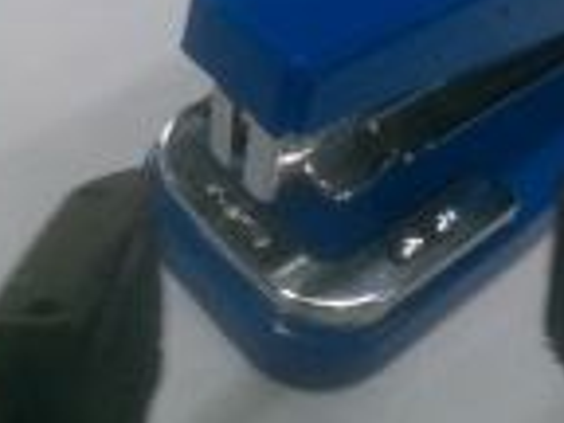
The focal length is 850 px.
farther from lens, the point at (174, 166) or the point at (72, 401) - The point at (174, 166).
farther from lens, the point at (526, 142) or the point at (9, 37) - The point at (9, 37).
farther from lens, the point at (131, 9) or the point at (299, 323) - The point at (131, 9).
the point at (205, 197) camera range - 14.1cm.
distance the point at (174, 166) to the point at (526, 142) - 6.7cm.
